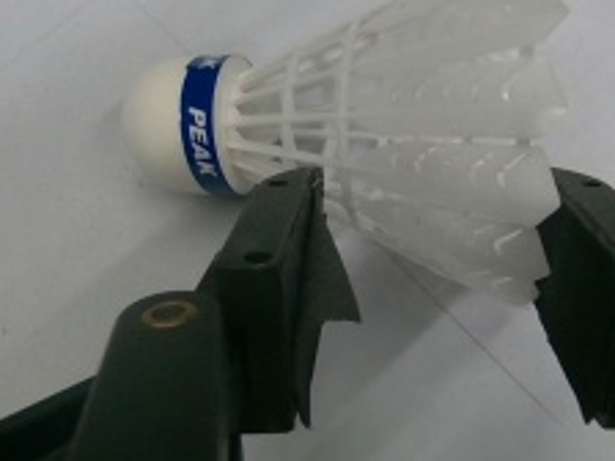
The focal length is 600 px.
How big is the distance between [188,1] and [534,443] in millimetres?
123

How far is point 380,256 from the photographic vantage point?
128 mm

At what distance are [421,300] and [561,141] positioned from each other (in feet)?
0.164

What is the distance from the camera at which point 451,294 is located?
12.6cm

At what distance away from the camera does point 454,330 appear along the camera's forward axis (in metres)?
0.125

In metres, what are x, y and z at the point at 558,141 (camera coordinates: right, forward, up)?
(0.058, 0.132, 0.021)

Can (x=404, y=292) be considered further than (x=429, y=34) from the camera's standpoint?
Yes

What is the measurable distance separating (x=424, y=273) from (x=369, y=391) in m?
0.028

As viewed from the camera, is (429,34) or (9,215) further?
(9,215)

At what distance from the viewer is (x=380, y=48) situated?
87 mm

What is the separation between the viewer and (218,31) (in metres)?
0.137

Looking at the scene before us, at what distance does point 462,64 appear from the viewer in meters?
0.082

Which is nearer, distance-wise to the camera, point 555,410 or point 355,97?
point 355,97

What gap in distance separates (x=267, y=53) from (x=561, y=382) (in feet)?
0.320

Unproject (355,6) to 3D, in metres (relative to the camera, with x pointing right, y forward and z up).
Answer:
(0.012, 0.138, 0.051)

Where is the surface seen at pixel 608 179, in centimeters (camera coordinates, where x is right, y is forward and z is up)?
(7.0, 13.0, 1.2)

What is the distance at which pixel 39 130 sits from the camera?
134 millimetres

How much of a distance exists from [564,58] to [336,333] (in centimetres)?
8.4

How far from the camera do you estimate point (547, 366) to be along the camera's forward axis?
123 millimetres

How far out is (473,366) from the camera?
124mm

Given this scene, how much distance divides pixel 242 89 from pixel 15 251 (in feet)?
0.200
